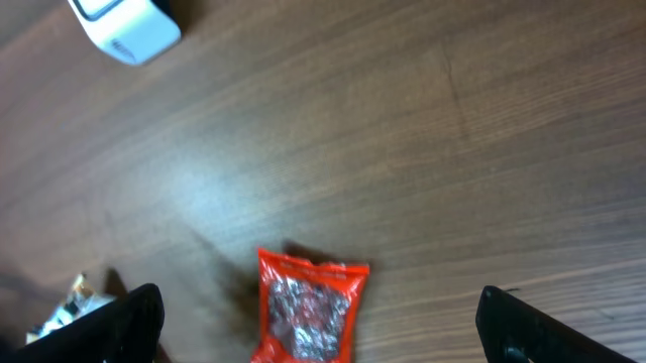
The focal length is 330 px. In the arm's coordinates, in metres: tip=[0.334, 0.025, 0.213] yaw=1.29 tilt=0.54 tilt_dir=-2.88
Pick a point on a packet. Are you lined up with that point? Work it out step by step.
Packet: at (310, 292)
Going straight down, the gripper lands at: (392, 224)
Offset right in the image: about -0.076 m
Offset up in the image: about -0.066 m
Image right, in the arm's axes = (cos(yaw), sin(yaw)) = (cos(1.29), sin(1.29)) = (0.277, 0.961)
Image up, in the arm's axes = (-sin(yaw), cos(yaw)) = (-0.961, 0.277)
Move = offset right * image right + offset up * image up = -0.076 * (0.277, 0.961) + (-0.066) * (-0.961, 0.277) = (0.042, -0.091) m
Goal = tip + move = (0.334, 0.025) + (0.042, -0.091) = (0.376, -0.066) m
Length of the move = sqrt(0.042^2 + (-0.091)^2) = 0.100 m
Lined up (within 0.02 m)? 0.100 >= 0.02, so no
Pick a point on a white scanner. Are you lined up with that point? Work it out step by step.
White scanner: at (131, 28)
Going straight down, the gripper lands at: (392, 224)
Offset right in the image: about -0.277 m
Offset up in the image: about 0.209 m
Image right, in the arm's axes = (cos(yaw), sin(yaw)) = (cos(1.29), sin(1.29)) = (0.277, 0.961)
Image up, in the arm's axes = (-sin(yaw), cos(yaw)) = (-0.961, 0.277)
Move = offset right * image right + offset up * image up = -0.277 * (0.277, 0.961) + 0.209 * (-0.961, 0.277) = (-0.278, -0.208) m
Goal = tip + move = (0.334, 0.025) + (-0.278, -0.208) = (0.056, -0.183) m
Length of the move = sqrt((-0.278)^2 + (-0.208)^2) = 0.347 m
Lined up (within 0.02 m)? 0.347 >= 0.02, so no
